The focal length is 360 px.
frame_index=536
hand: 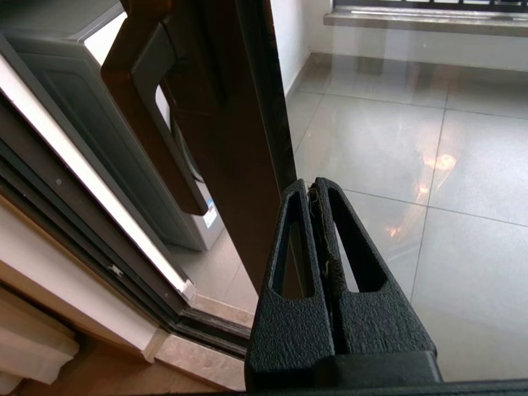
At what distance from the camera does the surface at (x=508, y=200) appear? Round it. 122 cm
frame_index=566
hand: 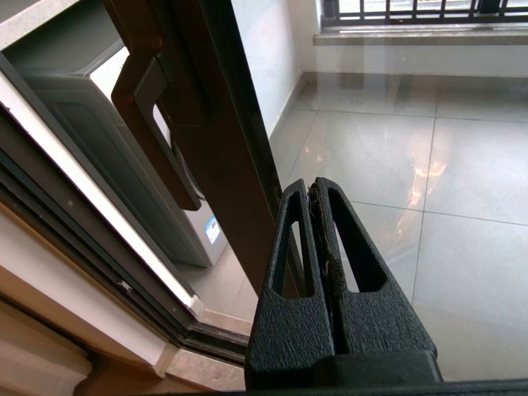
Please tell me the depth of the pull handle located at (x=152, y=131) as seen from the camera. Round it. 26 cm
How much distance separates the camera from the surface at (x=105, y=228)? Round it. 87 cm
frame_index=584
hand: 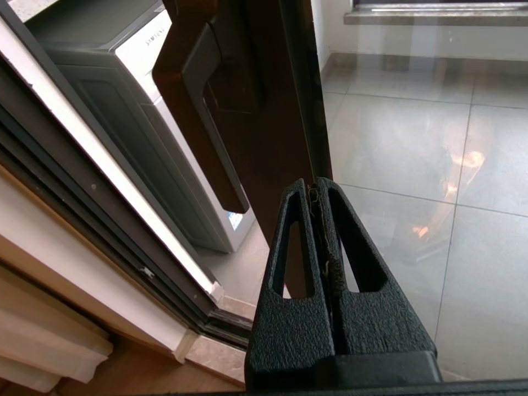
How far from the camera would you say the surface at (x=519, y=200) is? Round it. 118 cm
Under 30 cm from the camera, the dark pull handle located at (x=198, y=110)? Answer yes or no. Yes
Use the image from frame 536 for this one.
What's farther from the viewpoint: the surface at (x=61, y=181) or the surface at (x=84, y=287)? The surface at (x=84, y=287)
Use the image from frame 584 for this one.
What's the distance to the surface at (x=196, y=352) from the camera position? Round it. 115 cm
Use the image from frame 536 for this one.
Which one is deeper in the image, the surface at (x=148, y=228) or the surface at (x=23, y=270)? The surface at (x=148, y=228)
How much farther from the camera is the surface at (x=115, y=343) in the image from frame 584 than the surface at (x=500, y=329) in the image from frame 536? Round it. 28 cm
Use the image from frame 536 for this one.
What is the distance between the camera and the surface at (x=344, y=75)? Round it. 186 cm
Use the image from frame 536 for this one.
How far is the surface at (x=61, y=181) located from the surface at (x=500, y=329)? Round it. 121 cm
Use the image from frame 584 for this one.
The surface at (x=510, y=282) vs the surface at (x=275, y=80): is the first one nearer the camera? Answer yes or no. No
